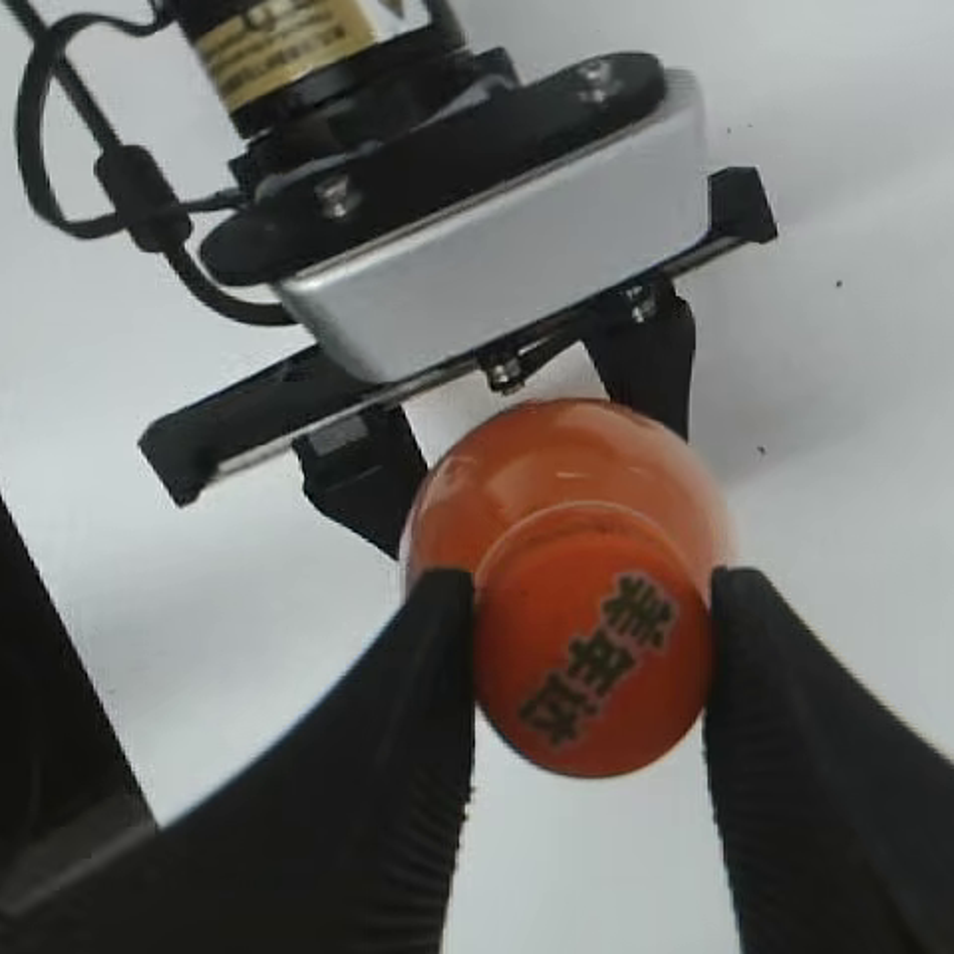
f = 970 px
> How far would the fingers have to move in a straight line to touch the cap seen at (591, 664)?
Looks like 11 mm.
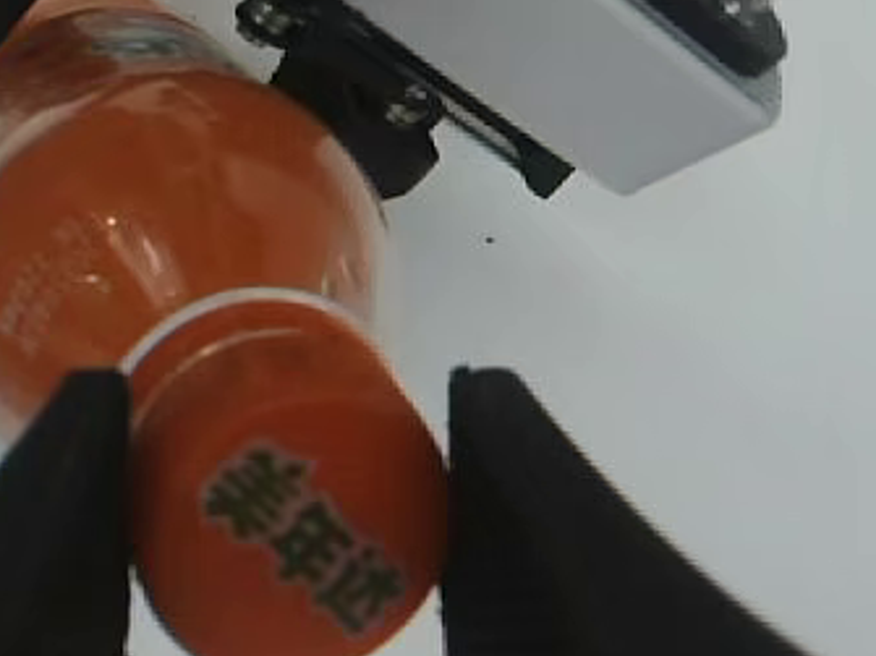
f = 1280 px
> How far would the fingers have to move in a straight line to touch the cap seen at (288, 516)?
Looks like 11 mm.
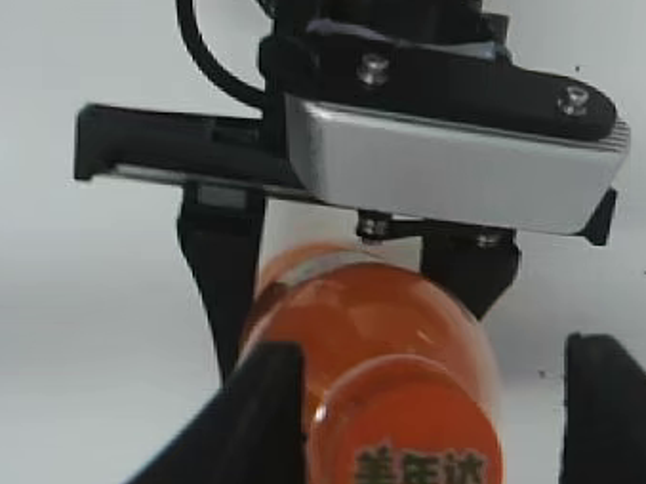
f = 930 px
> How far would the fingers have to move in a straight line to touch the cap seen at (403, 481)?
Looks like 43 mm.
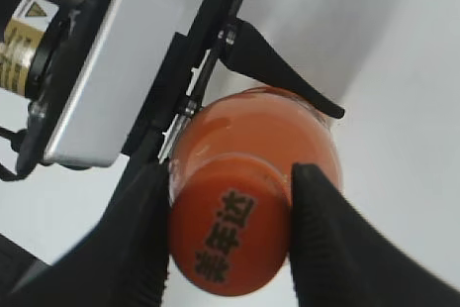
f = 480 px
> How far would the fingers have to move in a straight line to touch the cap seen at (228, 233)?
Looks like 12 mm.
